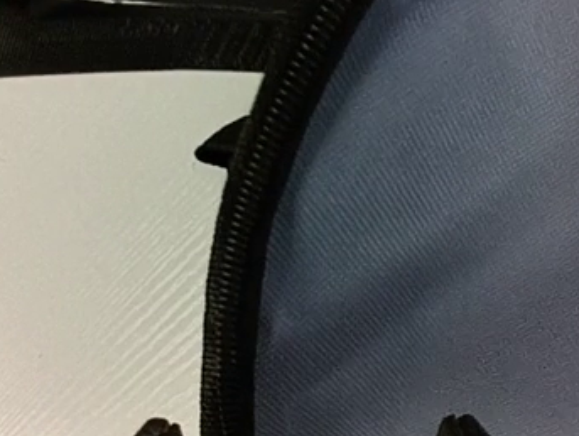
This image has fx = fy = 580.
Q: How far back from the lens is the surface at [36, 348]? (Unit: m) Answer in JSON.
A: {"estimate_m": 0.245}
Q: Depth comparison between the surface at [519, 419] and the surface at [184, 254]: which is farther? Answer in JSON.
A: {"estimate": "surface at [184, 254]"}
Q: So how far away from us is the surface at [14, 0] in this picture? (Unit: m) Answer in JSON.
A: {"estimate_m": 0.080}
Q: Find the distance between the surface at [535, 397] and the camera. (Unit: m) Answer in JSON.
A: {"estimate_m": 0.162}
Q: In this picture, how far from the camera is the surface at [380, 213]? (Unit: m) Answer in JSON.
A: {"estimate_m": 0.182}
Q: The surface at [375, 48] is less than 0.3 m from camera, true? Answer in JSON.
A: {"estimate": true}
